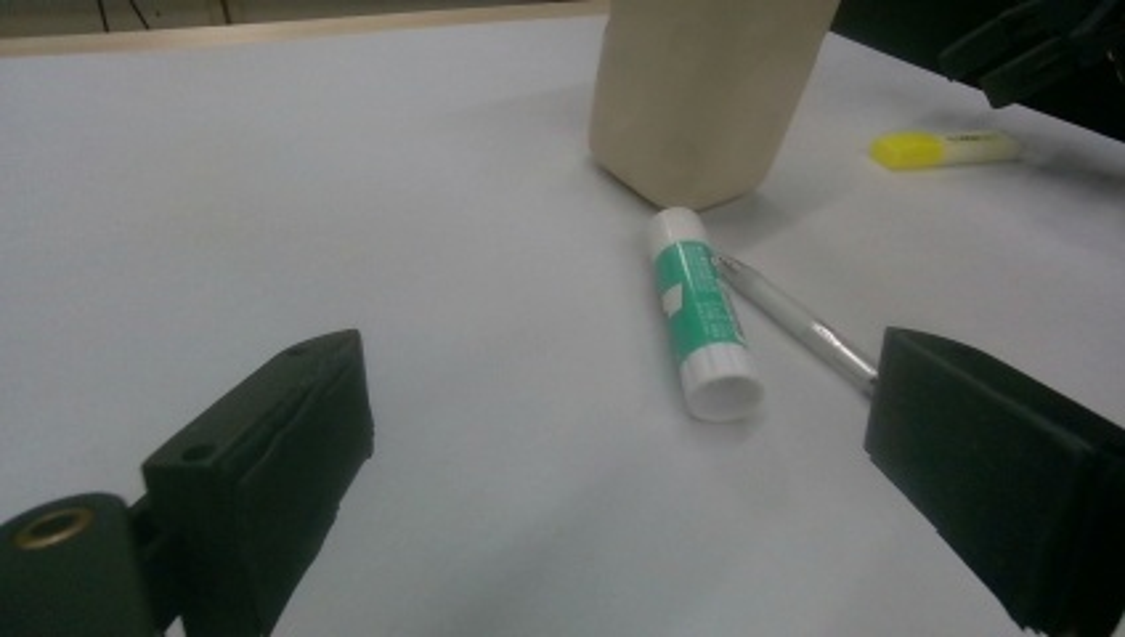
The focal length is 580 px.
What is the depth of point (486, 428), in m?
0.18
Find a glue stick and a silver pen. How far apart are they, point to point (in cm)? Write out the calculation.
Glue stick: at (720, 383), depth ≈ 18.3 cm
Silver pen: at (792, 314), depth ≈ 23.3 cm
Offset in the image plane ≈ 4.8 cm
Depth offset = 23.3 - 18.3 = 5.0 cm
Distance = √(offset in the image plane² + depth offset²) = √(4.8² + 5.0²) = 6.9 cm
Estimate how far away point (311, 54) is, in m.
0.37
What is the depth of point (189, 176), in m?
0.26
